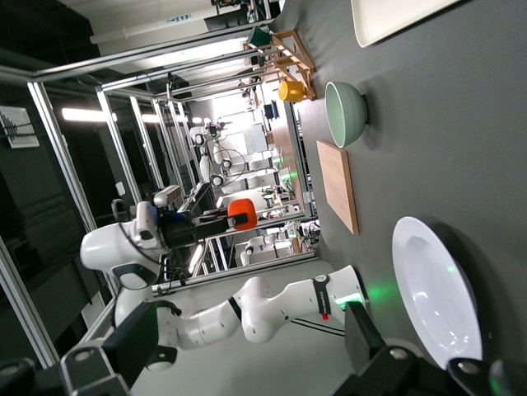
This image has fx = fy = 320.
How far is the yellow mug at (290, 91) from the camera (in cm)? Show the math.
Physical size ≈ 8.8 cm
Opposite edges: (278, 91), (304, 91)
Size in the image = 304 − 278 = 26 px
Depth = focal length × physical size ÷ size in the image = 320 × 8.8 ÷ 26 = 108.3 cm
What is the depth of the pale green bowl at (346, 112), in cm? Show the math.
Physical size ≈ 11.6 cm
Opposite edges: (342, 82), (351, 143)
Size in the image = √((351 − 342)² + (143 − 82)²) = 62 px
Depth = focal length × physical size ÷ size in the image = 320 × 11.6 ÷ 62 = 59.9 cm
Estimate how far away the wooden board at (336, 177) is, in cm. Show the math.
Physical size ≈ 25.1 cm
Opposite edges: (331, 144), (345, 226)
Size in the image = √((345 − 331)² + (226 − 144)²) = 83 px
Depth = focal length × physical size ÷ size in the image = 320 × 25.1 ÷ 83 = 96.8 cm
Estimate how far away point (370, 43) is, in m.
0.50
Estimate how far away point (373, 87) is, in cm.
55.9
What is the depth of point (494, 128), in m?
0.29
